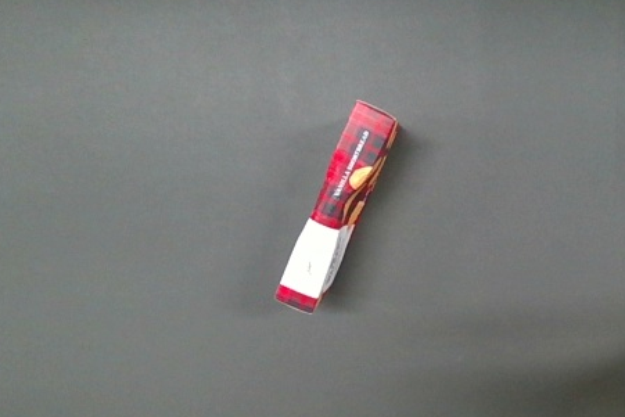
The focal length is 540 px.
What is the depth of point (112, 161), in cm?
61.1
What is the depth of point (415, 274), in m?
0.63
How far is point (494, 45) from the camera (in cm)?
57.7
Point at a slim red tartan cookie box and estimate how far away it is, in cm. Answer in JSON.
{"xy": [369, 132], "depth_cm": 50.3}
